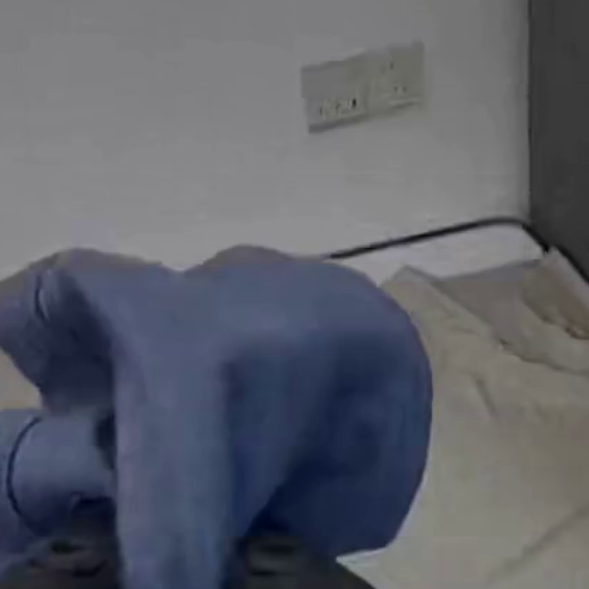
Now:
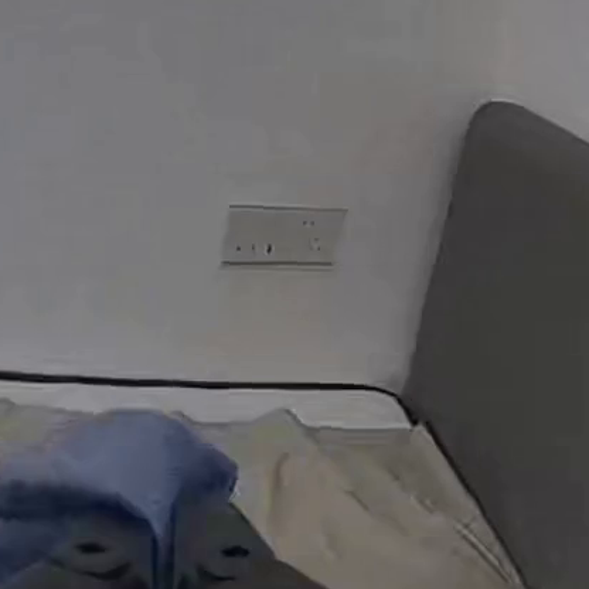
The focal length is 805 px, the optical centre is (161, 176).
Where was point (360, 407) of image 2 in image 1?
[486, 245]
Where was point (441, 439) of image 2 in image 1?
[577, 261]
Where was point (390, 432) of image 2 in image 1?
[523, 265]
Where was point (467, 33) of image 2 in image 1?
out of view
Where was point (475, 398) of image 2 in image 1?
out of view
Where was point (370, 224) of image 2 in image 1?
[451, 52]
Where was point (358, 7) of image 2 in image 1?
out of view
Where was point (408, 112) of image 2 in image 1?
out of view
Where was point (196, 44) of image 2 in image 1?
out of view
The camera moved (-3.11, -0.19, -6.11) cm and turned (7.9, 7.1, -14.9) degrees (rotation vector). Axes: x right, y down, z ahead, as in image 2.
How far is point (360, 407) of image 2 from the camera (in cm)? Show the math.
In image 1: (486, 245)
Lens distortion: too large to triangulate
Depth by eye: about 121.4 cm
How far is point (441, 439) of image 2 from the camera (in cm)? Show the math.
In image 1: (577, 261)
Lens distortion: too large to triangulate
Depth by eye: about 110.8 cm
